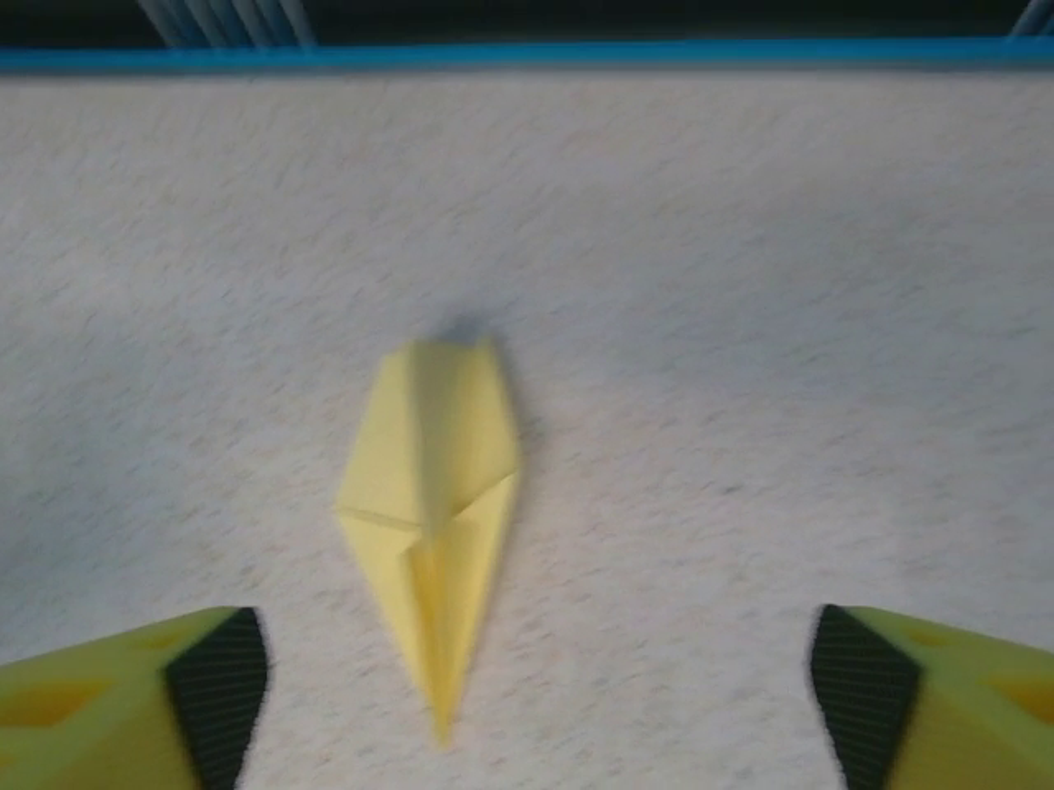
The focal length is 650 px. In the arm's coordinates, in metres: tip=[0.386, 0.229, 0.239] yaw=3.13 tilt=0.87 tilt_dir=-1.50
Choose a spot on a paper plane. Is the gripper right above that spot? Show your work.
Paper plane: pixel (432, 527)
Going straight down, the gripper lands at: (583, 668)
Offset right in the image ≈ -0.069 m
Offset up in the image ≈ 0.063 m
Image right, in the arm's axes = (cos(yaw), sin(yaw)) = (cos(3.13), sin(3.13)) = (-1.000, 0.012)
Image up, in the arm's axes = (-sin(yaw), cos(yaw)) = (-0.012, -1.000)
Move = offset right * image right + offset up * image up = -0.069 * (-1.000, 0.012) + 0.063 * (-0.012, -1.000) = (0.068, -0.064) m
Goal = tip + move = (0.386, 0.229) + (0.068, -0.064) = (0.454, 0.165) m
Distance to move = sqrt(0.068^2 + (-0.064)^2) = 0.093 m
Lined up (within 0.02 m)? 0.093 >= 0.02, so no
